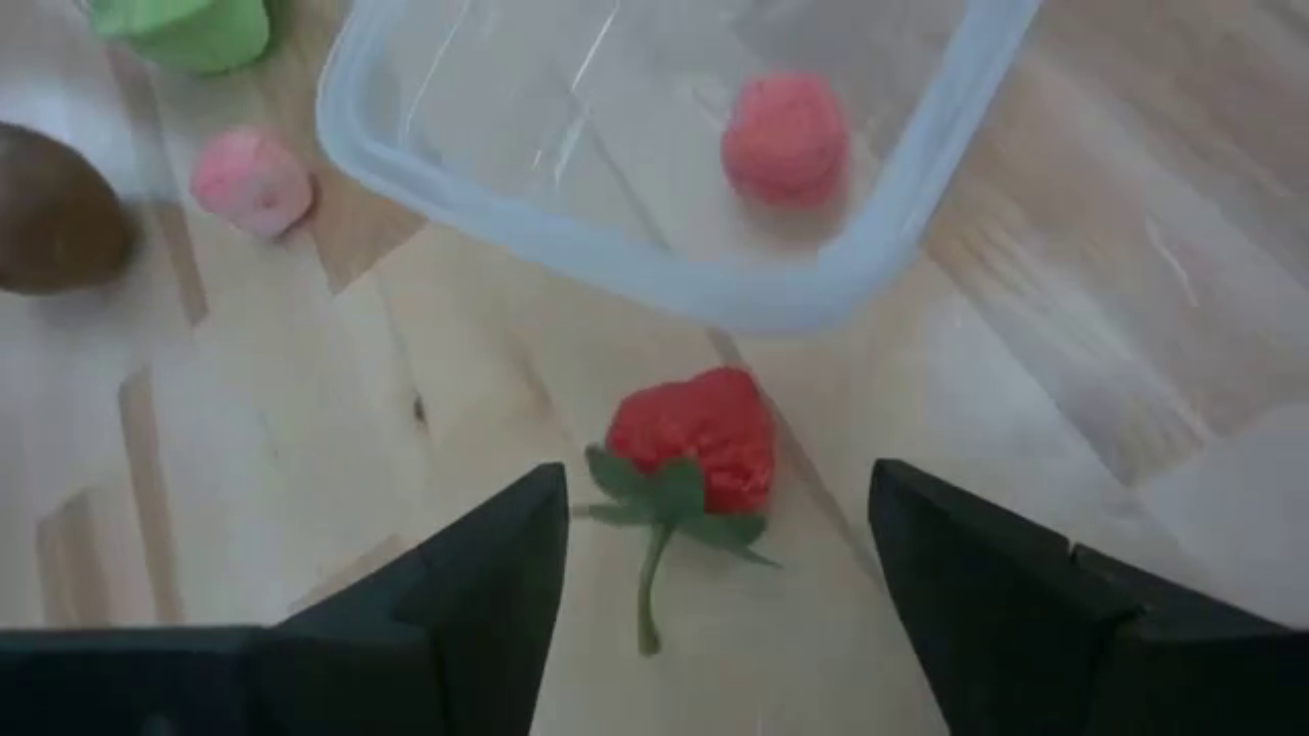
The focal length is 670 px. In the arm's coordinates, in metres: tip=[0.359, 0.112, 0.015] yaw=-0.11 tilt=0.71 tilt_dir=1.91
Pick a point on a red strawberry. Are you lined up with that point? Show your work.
Red strawberry: at (696, 434)
Spot straight below the gripper: (736, 490)
Error right in the image: about -0.006 m
Error up in the image: about 0.010 m
Image right, in the arm's axes = (cos(yaw), sin(yaw)) = (cos(-0.11), sin(-0.11)) = (0.994, -0.110)
Image up, in the arm's axes = (-sin(yaw), cos(yaw)) = (0.110, 0.994)
Move = error right * image right + error up * image up = -0.006 * (0.994, -0.110) + 0.010 * (0.110, 0.994) = (-0.005, 0.011) m
Target = tip + move = (0.359, 0.112) + (-0.005, 0.011) = (0.354, 0.123) m
Length of the move = sqrt((-0.005)^2 + 0.011^2) = 0.012 m
Lined up (within 0.02 m)? 0.012 < 0.02, so yes
